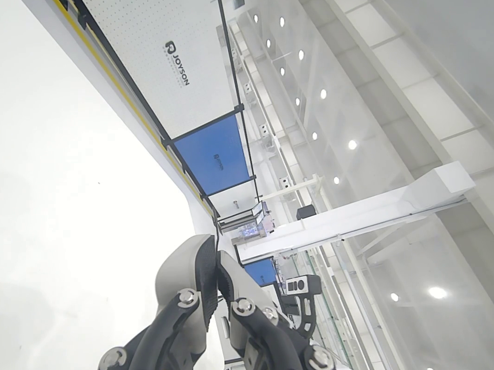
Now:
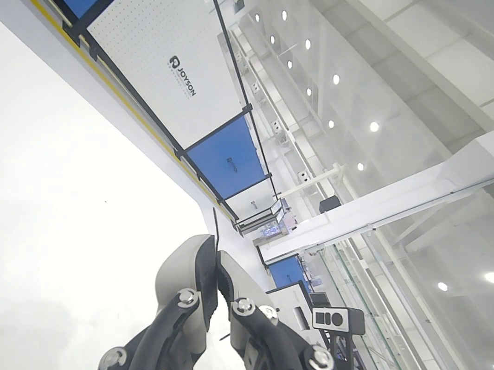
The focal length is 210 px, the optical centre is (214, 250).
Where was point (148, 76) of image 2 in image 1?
[141, 57]
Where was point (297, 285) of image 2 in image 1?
[271, 286]
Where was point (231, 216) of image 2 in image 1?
[213, 213]
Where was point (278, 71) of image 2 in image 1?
[270, 76]
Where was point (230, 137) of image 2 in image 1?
[219, 133]
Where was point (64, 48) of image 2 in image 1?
[52, 10]
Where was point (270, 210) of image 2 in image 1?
[251, 211]
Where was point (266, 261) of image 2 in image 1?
[242, 261]
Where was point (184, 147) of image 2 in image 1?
[172, 137]
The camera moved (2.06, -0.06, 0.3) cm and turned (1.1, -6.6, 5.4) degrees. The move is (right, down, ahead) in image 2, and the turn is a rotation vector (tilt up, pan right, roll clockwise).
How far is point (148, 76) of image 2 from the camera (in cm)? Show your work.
In image 1: (141, 57)
Lens distortion: small
With the camera's turn undone = (141, 57) rotated by (-1.1, 6.6, -5.4) degrees = (152, 77)
Parallax in x = 152 - 148 = 4 px, too small to triangulate
Estimated depth ≈ 186.6 cm
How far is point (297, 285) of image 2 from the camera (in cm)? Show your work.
In image 1: (271, 286)
Lens distortion: small
With the camera's turn undone = (271, 286) rotated by (-1.1, 6.6, -5.4) degrees = (302, 285)
Parallax in x = 302 - 297 = 5 px, too small to triangulate
Estimated depth ≈ 93.6 cm
